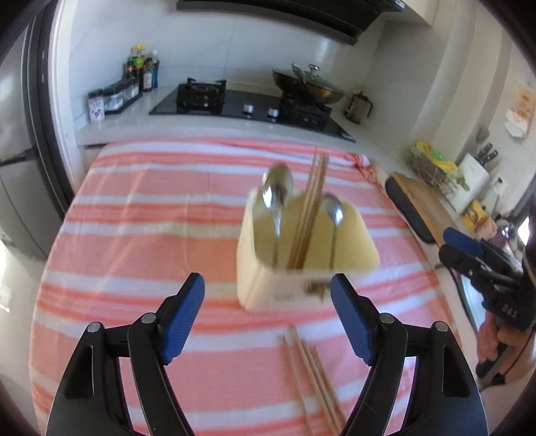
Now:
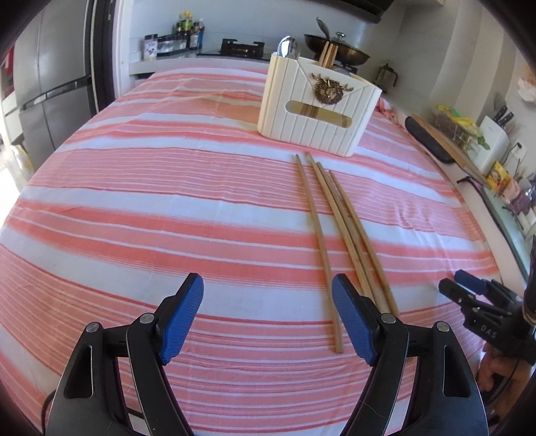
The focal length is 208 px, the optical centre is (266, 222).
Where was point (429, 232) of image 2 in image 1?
hidden
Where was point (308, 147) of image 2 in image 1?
[293, 311]
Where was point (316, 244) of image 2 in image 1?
[304, 420]
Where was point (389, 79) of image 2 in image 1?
[363, 108]
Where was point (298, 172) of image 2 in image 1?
[287, 358]
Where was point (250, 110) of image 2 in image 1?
[224, 251]
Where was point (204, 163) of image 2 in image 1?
[205, 372]
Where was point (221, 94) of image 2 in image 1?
[185, 215]
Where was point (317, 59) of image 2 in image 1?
[287, 98]
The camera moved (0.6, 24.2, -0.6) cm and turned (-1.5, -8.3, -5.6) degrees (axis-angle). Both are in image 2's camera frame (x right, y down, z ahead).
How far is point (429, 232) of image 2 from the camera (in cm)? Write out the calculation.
Match in image 1: hidden, so can't triangulate
Estimated depth: about 22.7 cm
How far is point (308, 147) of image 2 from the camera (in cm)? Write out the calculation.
Match in image 1: (293, 311)
Lens distortion: too large to triangulate
Estimated depth: about 28.9 cm
